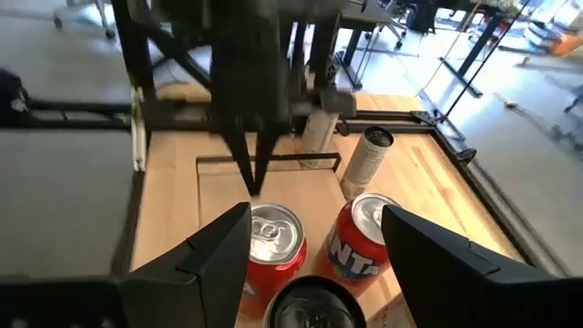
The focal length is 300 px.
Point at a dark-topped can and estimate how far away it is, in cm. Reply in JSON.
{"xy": [310, 305], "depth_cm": 16.0}
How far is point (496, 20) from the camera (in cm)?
285.9
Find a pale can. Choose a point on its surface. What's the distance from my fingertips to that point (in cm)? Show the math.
Where the fingertips would meet: at (325, 214), depth ≈ 10.9 cm
Pale can: at (366, 158), depth ≈ 53.4 cm
Forward = object depth − fingertip depth = 53.4 − 10.9 = 42.5 cm
Right of the fingertips ≈ 11.5 cm
Down from the fingertips ≈ -2.9 cm
Distance = √(forward² + right² + down²) = √(42.5² + 11.5² + (-2.9)²) = 44.1 cm
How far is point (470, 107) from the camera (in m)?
2.928
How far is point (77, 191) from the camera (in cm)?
144.4
